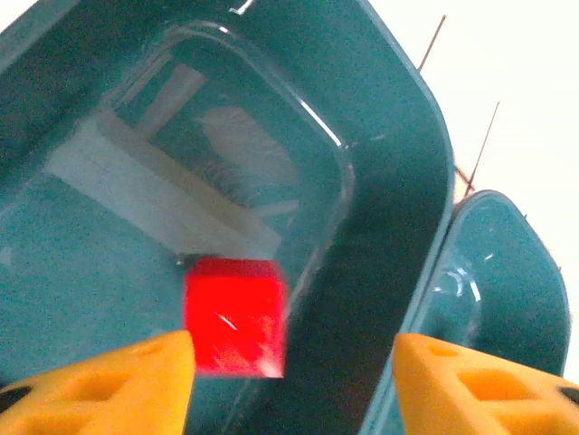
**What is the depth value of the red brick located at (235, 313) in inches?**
4.8 inches, roughly.

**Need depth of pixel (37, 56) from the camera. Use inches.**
Depth: 3.7 inches.

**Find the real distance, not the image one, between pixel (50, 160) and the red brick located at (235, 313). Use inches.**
About 3.7 inches.

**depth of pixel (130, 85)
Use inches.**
The depth is 6.1 inches.

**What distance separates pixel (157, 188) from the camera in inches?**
I'd say 6.4 inches.

